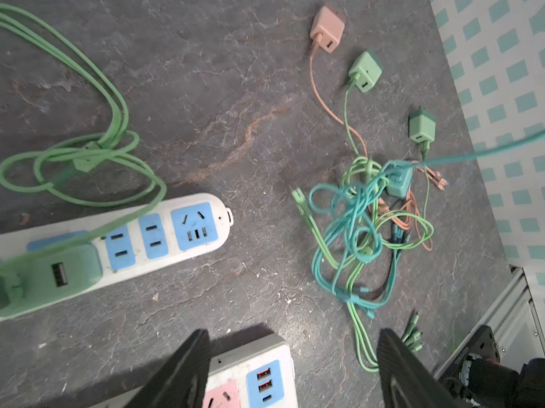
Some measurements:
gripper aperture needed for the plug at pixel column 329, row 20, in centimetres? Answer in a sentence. For the plug at pixel column 329, row 20, the width is 4.4 centimetres.
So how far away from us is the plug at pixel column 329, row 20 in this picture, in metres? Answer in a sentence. The estimated depth of the plug at pixel column 329, row 20 from the camera is 0.340 metres.
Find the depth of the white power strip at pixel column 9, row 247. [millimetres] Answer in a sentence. From the viewpoint of this photo, the white power strip at pixel column 9, row 247 is 162 millimetres away.
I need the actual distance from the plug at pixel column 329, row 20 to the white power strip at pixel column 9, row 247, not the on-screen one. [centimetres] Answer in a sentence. In the real scene, the plug at pixel column 329, row 20 and the white power strip at pixel column 9, row 247 are separated by 39.8 centimetres, point to point.
